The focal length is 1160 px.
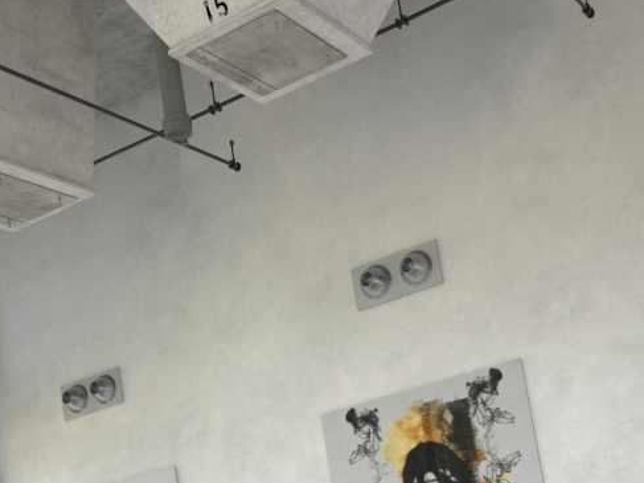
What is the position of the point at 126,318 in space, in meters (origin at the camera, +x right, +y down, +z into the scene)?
(-2.45, 0.96, 14.75)

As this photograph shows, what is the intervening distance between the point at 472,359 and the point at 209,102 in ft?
15.2

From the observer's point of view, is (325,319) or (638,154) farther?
(325,319)

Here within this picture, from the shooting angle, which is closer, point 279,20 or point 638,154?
point 279,20

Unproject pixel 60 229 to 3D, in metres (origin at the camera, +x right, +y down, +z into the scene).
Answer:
(-3.42, -0.13, 15.69)

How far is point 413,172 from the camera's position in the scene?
1230 centimetres

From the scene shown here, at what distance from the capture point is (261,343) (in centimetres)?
1295

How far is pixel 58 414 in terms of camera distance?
15.1 metres

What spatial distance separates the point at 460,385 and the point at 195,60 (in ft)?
13.7

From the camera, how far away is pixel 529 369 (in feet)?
36.4

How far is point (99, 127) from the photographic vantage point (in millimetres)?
15613

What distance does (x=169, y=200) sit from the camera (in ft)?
48.3

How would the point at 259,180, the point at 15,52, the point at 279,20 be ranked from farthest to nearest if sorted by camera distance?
1. the point at 259,180
2. the point at 15,52
3. the point at 279,20

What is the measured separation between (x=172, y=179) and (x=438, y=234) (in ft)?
13.6

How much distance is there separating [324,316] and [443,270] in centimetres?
147

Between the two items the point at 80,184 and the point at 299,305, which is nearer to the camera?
the point at 80,184

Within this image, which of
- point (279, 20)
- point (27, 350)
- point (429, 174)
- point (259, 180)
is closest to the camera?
point (279, 20)

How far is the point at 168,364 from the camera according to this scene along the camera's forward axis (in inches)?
560

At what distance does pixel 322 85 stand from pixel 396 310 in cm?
270

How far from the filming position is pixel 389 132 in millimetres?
12565

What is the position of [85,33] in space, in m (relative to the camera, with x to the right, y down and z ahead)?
(-2.22, -1.90, 11.68)

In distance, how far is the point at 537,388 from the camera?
1101 cm

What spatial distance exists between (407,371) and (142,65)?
5327 mm
